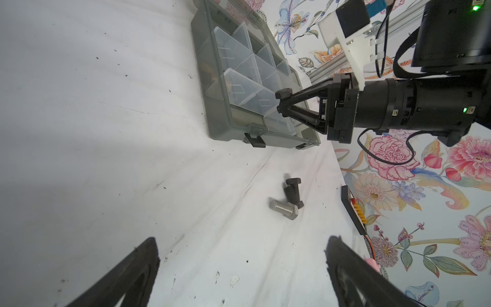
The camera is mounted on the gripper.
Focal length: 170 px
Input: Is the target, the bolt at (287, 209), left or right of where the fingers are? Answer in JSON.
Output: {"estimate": "right"}
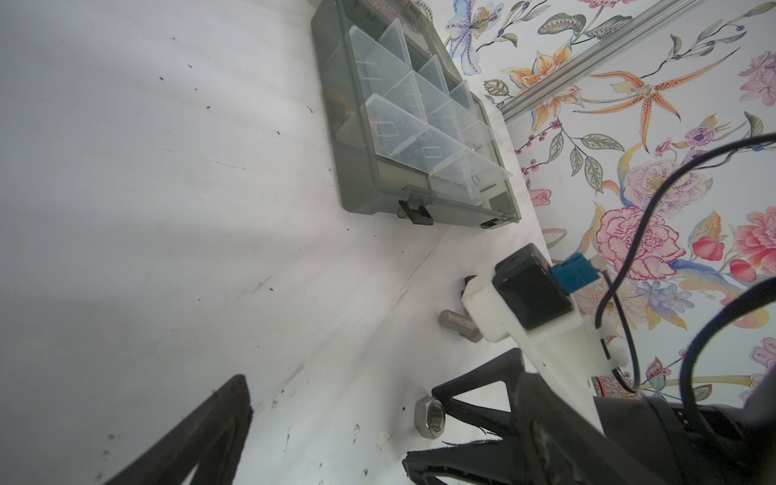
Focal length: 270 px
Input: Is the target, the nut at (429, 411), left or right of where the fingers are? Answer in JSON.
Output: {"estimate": "right"}
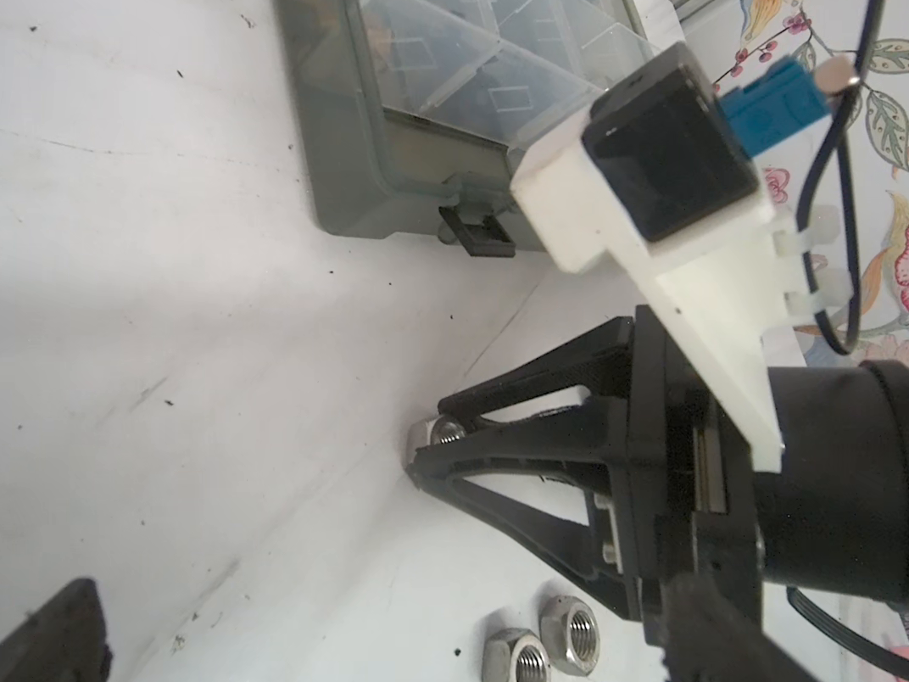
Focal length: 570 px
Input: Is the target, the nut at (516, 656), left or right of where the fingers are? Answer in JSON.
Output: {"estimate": "right"}
